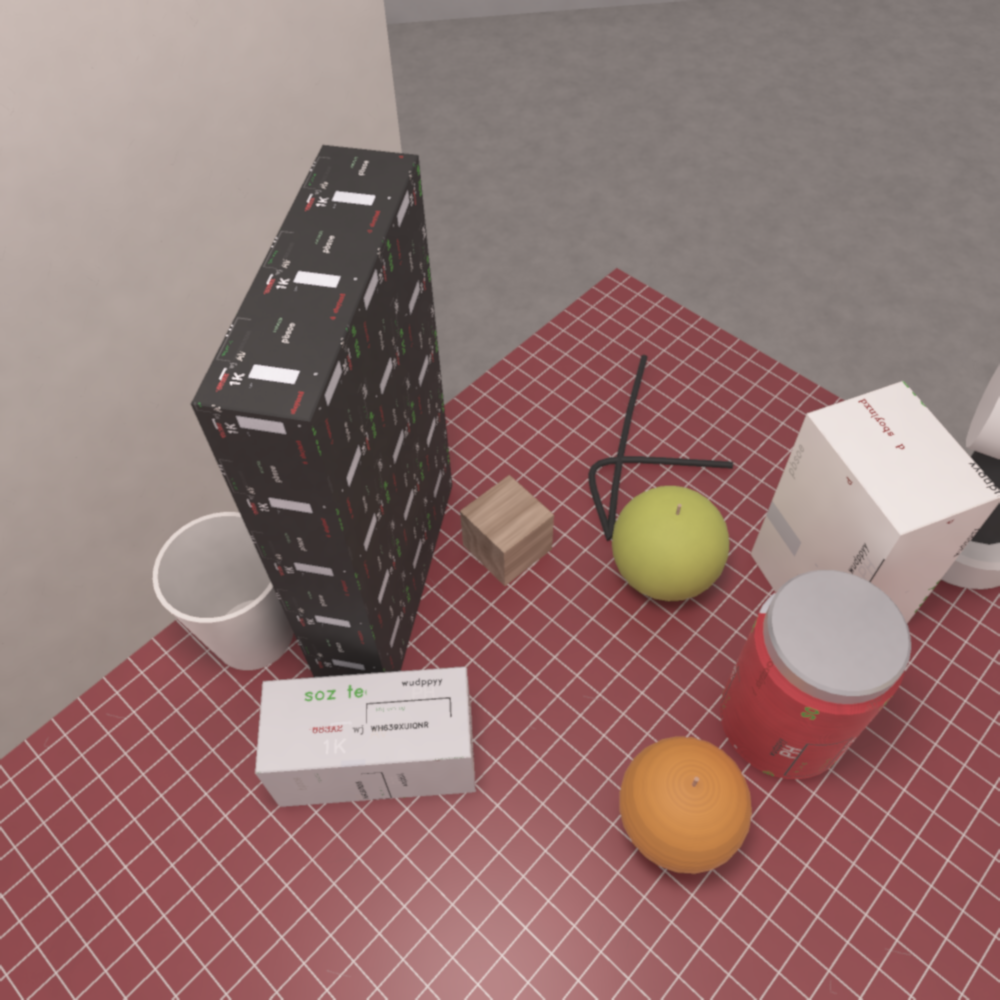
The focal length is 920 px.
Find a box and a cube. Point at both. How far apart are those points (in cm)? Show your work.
Box: at (875, 498), depth ≈ 52.3 cm
Cube: at (507, 529), depth ≈ 65.6 cm
Gap in the image plane ≈ 21.0 cm
Depth gap = 65.6 - 52.3 = 13.3 cm
Total distance = √(gap in the image plane² + depth gap²) = √(21.0² + 13.3²) = 24.9 cm
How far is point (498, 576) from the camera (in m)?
0.683
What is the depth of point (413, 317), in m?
0.530
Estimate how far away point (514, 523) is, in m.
0.659
